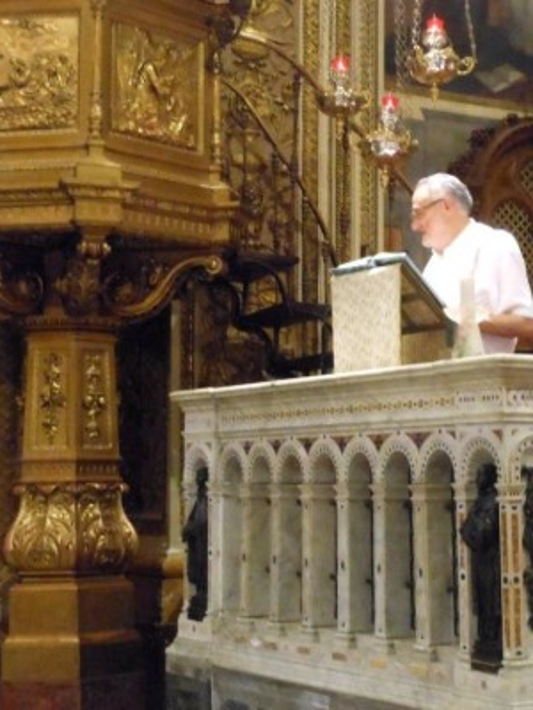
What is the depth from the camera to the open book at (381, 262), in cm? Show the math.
Opposite edges: (355, 259), (453, 331)
Physical size across the view: about 39.3 cm
Apparent size = sqrt((453 - 355)^2 + (331 - 259)^2) = 122 px
Focal length: about 1450 px
Depth = focal length * physical size / apparent size = 1450 * 39.3 / 122 = 467.1 cm
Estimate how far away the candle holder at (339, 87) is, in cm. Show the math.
Opposite edges: (330, 60), (354, 115)
Physical size across the view: about 29.7 cm
Apparent size = sqrt((354 - 330)^2 + (115 - 60)^2) = 60 px
Depth = focal length * physical size / apparent size = 1450 * 29.7 / 60 = 717.8 cm
